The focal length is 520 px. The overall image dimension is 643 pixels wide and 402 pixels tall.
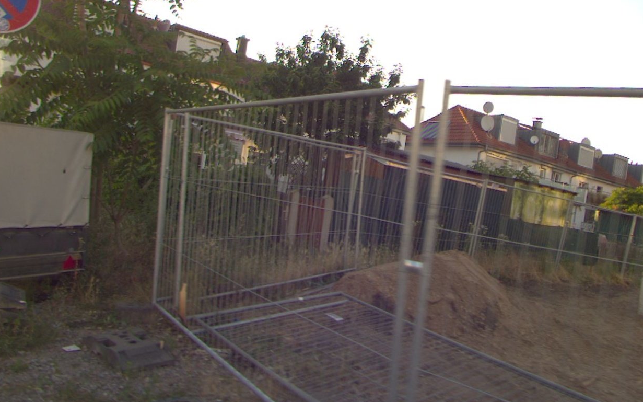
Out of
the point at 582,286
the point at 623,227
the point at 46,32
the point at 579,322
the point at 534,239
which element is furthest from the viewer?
the point at 623,227

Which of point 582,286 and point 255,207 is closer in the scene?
point 255,207

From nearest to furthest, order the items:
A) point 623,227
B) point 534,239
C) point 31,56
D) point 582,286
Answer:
point 31,56 → point 582,286 → point 534,239 → point 623,227

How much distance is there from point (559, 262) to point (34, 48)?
1134 cm

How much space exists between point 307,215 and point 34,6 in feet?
20.3

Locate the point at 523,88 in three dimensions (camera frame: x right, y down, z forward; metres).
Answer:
(0.79, -0.43, 1.96)

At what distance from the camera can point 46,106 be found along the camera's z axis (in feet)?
21.4

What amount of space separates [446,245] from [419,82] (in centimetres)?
967

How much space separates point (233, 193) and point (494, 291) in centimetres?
435

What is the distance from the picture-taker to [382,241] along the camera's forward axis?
35.0 ft

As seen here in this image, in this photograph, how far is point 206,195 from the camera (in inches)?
343

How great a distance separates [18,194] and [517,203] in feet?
38.8

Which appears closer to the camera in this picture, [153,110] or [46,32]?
[153,110]

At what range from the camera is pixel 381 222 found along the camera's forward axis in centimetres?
1057

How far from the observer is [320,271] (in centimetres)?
731

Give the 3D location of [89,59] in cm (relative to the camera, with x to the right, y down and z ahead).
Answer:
(-236, -140, 549)

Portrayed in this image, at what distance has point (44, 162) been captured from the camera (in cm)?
498

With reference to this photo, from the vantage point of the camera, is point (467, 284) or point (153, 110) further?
point (467, 284)

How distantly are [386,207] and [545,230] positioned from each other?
6.25m

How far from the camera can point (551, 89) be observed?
1900 mm

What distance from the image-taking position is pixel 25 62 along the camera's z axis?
520 centimetres

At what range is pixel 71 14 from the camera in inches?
258

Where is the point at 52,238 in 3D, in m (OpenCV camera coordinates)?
(-2.48, 0.33, 5.02)
